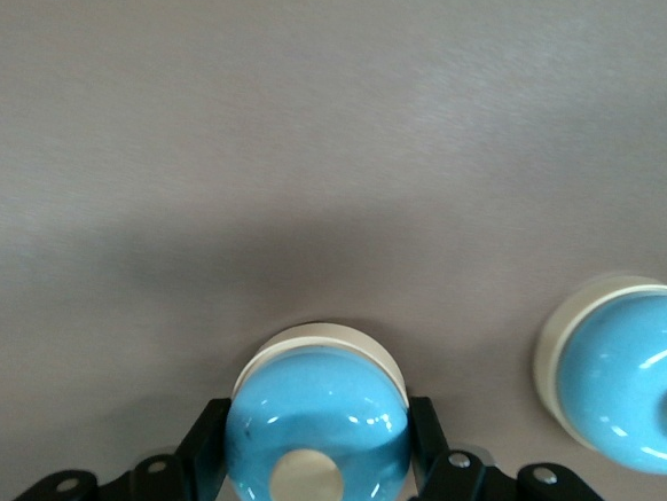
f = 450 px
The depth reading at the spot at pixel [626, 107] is 14.2 centimeters.
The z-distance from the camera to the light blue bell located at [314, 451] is 11.8 centimeters.
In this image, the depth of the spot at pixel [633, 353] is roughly 12.3 centimeters.
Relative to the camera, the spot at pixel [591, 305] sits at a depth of 14.2 centimeters.
